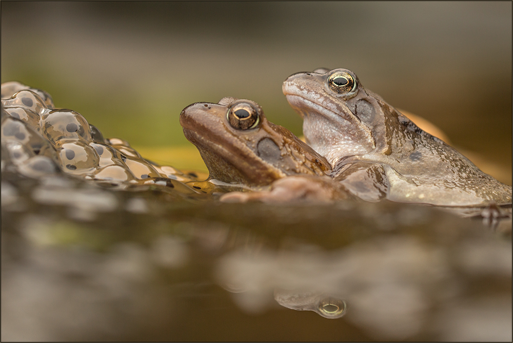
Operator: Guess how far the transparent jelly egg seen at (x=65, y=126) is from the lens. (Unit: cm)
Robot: The transparent jelly egg seen at (x=65, y=126) sits about 12.2 centimeters away.
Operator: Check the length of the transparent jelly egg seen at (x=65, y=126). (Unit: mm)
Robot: Estimated 10 millimeters.
